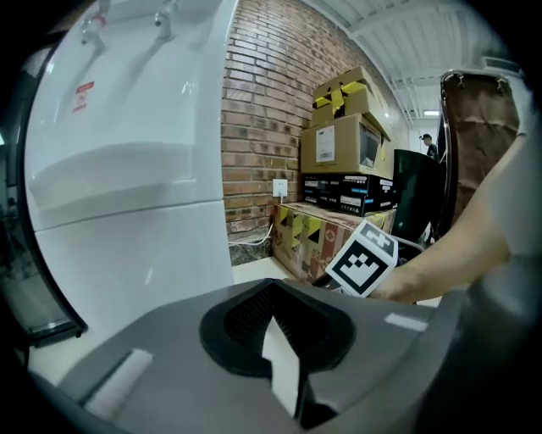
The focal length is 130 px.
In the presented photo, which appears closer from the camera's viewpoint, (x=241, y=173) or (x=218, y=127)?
(x=218, y=127)

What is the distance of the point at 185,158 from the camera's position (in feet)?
0.338

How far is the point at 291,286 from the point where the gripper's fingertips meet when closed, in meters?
0.021

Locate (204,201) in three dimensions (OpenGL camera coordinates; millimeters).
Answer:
(-68, 17, -123)

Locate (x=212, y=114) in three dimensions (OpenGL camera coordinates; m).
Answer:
(-0.059, 0.107, -0.104)

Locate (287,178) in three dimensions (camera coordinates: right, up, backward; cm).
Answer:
(9.2, 20.7, -65.4)

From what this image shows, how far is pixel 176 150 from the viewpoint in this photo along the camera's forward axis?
0.095 meters

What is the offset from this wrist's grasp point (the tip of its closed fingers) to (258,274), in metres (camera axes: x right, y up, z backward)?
(-0.061, -0.213, -0.461)

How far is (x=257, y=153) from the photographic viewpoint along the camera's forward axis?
0.545m

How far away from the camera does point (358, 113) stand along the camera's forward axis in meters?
0.333

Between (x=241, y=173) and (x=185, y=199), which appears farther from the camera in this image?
(x=241, y=173)

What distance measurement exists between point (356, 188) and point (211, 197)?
19.58 inches

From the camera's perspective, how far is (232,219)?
57.4 centimetres

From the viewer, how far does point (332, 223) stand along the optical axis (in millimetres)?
344

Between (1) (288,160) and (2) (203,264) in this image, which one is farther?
(1) (288,160)

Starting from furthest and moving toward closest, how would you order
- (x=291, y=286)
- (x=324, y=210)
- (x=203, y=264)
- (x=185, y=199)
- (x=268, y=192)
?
(x=268, y=192), (x=324, y=210), (x=203, y=264), (x=185, y=199), (x=291, y=286)

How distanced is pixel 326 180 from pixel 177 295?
62.6cm

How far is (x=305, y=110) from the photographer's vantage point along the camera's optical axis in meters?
0.592

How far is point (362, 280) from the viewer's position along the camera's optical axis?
12.9cm

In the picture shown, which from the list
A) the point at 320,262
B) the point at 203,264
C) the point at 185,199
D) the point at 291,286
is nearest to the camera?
the point at 291,286

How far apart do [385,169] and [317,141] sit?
40.8cm

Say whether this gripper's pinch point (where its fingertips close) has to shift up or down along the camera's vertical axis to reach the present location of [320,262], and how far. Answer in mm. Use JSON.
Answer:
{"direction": "down", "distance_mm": 96}

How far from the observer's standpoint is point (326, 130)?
18.14 inches

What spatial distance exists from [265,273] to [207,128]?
23.27 inches

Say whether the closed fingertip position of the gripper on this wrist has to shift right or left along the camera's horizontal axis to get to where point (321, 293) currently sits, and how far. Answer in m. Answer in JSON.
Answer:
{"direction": "right", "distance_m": 0.027}

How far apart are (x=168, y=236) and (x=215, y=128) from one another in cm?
12.1

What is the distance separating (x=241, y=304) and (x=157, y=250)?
11.2cm
